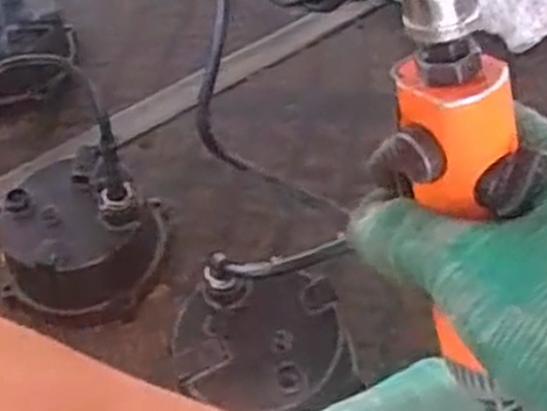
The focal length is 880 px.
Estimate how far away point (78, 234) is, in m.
0.64
